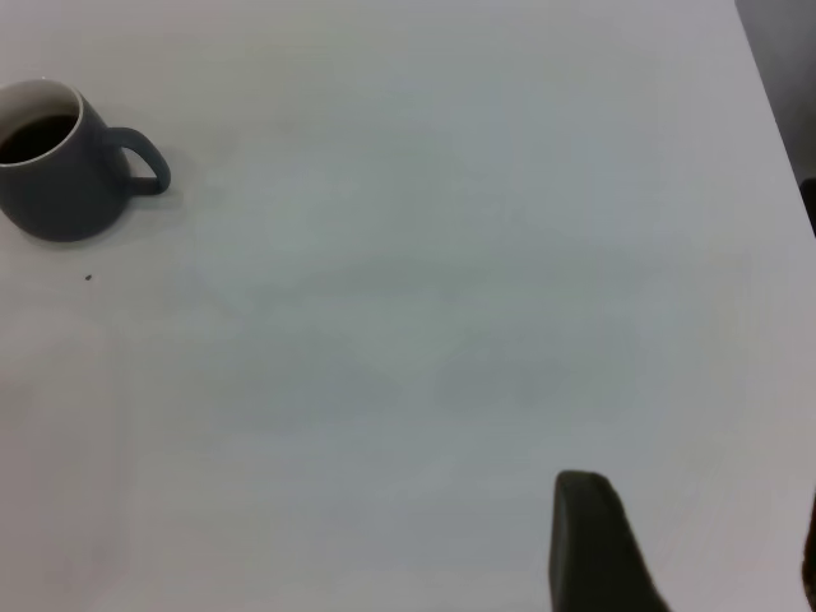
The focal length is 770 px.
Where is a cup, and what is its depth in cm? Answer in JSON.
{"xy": [58, 179], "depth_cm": 52.8}
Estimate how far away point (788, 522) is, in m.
0.46
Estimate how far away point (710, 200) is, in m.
0.58
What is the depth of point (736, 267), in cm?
54.9
